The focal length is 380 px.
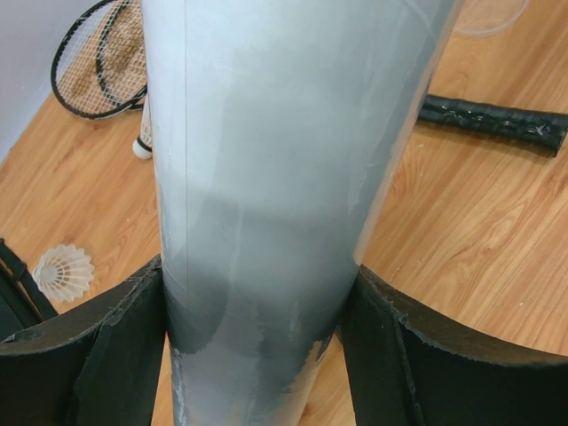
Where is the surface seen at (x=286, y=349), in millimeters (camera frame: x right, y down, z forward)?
(0, 40, 113)

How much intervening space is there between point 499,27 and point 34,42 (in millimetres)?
614

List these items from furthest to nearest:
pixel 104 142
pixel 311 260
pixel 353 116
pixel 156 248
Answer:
pixel 104 142 > pixel 156 248 > pixel 311 260 > pixel 353 116

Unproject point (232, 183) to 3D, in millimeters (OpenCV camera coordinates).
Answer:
(-11, -6, 78)

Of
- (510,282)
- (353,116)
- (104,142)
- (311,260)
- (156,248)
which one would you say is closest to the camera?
(353,116)

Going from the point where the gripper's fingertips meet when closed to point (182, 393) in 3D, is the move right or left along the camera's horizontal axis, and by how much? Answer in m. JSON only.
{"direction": "left", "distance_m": 0.027}

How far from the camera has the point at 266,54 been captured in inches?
2.47

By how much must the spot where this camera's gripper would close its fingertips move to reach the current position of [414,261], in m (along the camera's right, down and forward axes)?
(0.111, 0.019, 0.155)

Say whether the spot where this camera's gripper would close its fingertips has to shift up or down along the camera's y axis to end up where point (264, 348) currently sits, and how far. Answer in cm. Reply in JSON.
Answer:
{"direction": "down", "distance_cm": 2.0}

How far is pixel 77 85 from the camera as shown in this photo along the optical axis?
540mm

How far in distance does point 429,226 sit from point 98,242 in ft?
1.188

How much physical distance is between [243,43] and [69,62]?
0.644 metres

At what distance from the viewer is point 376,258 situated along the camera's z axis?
31.6 cm

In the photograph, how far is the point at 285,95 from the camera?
0.218 ft

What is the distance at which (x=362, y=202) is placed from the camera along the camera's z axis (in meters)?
0.088

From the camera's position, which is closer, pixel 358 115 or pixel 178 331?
pixel 358 115

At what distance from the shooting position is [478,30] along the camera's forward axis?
34.4 cm

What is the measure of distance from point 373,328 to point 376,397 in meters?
0.017

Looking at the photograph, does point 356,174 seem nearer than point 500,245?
Yes

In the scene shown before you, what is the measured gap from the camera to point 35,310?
1.468 ft

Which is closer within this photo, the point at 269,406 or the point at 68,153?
the point at 269,406

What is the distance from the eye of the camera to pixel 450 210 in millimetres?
306

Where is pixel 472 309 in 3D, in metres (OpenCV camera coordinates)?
(0.134, 0.069, 0.279)

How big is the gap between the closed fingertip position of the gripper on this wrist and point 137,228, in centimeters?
31.7

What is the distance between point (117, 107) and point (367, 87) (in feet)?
1.578

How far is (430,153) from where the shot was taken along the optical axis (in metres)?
0.325

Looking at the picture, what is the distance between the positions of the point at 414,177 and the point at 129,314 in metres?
0.281
